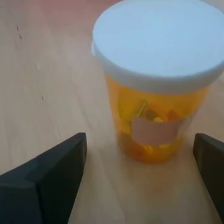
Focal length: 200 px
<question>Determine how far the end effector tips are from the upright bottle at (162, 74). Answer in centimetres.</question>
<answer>6.3 centimetres</answer>
